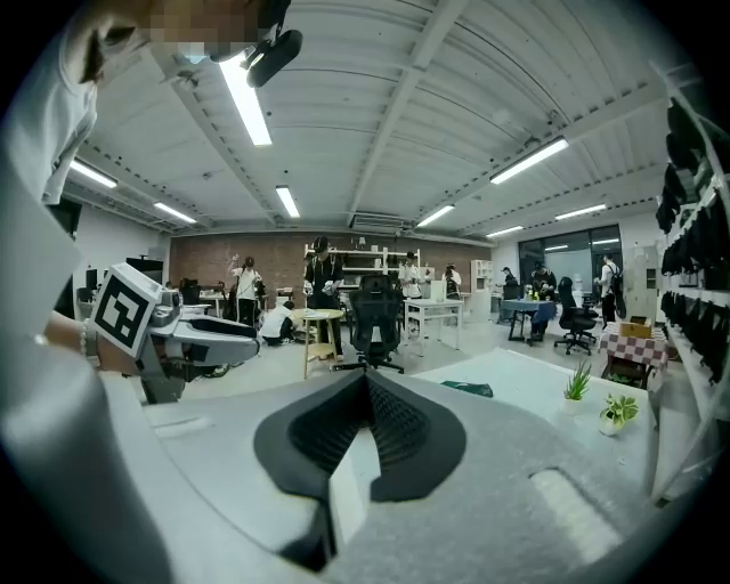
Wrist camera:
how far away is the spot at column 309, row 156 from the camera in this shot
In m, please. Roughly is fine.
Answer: About 2.02 m.
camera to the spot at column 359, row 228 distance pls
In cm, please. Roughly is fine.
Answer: About 432 cm.
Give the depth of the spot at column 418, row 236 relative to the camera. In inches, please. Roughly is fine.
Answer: About 176 in.
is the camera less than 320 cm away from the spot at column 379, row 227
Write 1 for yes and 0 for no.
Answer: 0
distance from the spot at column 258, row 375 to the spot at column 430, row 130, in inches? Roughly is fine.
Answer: About 138 in.
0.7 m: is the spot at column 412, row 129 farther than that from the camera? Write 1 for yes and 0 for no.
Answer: 1
